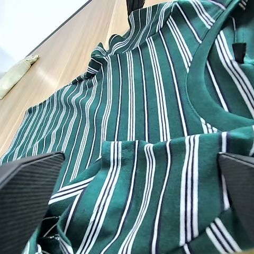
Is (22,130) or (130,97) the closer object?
(130,97)

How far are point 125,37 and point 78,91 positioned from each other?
129 mm

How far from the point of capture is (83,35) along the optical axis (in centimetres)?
47.2

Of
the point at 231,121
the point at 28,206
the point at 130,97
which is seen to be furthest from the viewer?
the point at 130,97

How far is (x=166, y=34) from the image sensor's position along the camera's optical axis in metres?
0.230

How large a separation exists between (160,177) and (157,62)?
15.3 cm

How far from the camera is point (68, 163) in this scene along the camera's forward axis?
0.204m

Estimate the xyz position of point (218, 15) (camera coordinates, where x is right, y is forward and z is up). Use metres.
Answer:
(0.105, 0.184, 0.126)

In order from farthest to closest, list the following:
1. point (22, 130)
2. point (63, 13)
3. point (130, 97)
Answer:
point (63, 13) > point (22, 130) > point (130, 97)

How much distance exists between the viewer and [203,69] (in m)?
0.158

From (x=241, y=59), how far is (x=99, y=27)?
0.390 meters

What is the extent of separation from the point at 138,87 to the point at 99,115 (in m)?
0.064

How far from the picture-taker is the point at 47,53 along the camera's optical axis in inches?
23.57

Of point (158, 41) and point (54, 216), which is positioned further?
point (158, 41)

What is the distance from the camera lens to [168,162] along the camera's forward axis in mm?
115

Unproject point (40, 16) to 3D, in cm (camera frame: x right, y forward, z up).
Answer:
(-37.1, 75.2, 47.5)

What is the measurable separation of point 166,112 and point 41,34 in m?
0.882

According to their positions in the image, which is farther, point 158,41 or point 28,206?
point 158,41

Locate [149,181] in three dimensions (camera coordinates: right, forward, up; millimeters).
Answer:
(17, 118, -42)

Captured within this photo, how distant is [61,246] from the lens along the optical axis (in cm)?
12.3

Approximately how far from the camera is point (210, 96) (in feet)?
0.456

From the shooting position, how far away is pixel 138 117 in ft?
0.582

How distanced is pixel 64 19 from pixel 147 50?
696mm
